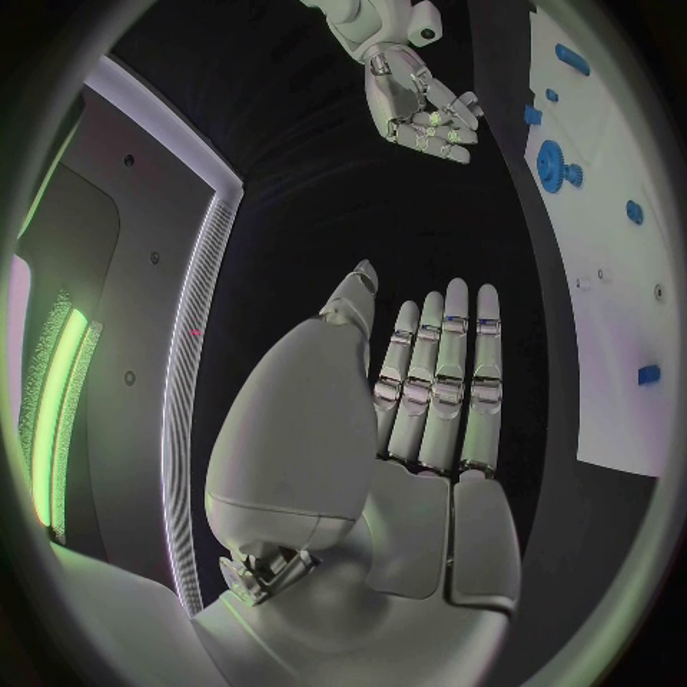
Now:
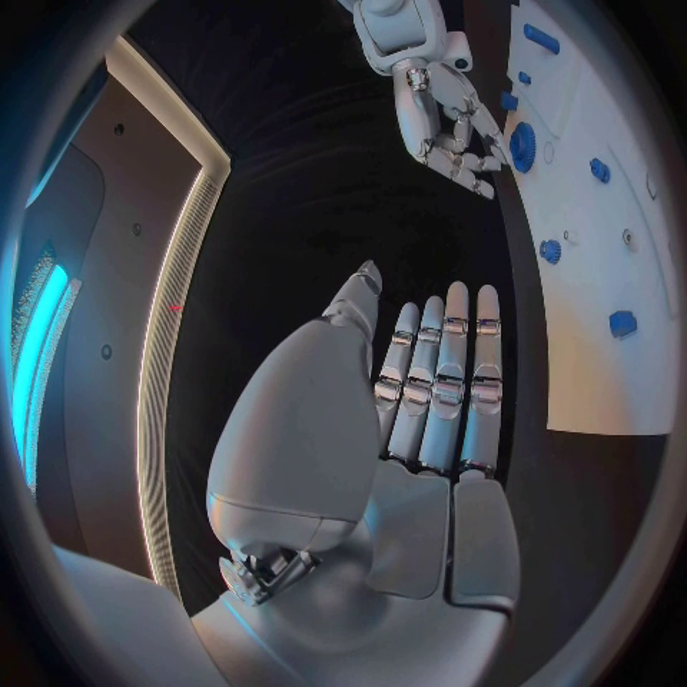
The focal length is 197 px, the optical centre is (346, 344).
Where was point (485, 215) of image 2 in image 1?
[504, 222]
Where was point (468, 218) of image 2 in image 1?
[487, 227]
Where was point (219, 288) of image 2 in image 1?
[240, 312]
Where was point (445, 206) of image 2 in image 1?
[463, 217]
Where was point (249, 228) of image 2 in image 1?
[267, 250]
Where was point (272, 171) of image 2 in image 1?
[286, 191]
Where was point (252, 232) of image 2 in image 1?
[270, 255]
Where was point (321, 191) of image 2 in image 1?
[337, 209]
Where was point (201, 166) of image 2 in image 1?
[214, 191]
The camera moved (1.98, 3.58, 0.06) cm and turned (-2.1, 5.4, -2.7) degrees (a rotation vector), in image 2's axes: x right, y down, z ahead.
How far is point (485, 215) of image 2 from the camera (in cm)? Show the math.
Same point in image 1: (504, 222)
Lens distortion: too large to triangulate
Depth by eye ≈ 54.1 cm
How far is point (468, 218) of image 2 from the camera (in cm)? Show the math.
Same point in image 1: (487, 227)
Lens distortion: too large to triangulate
Depth by eye ≈ 57.3 cm
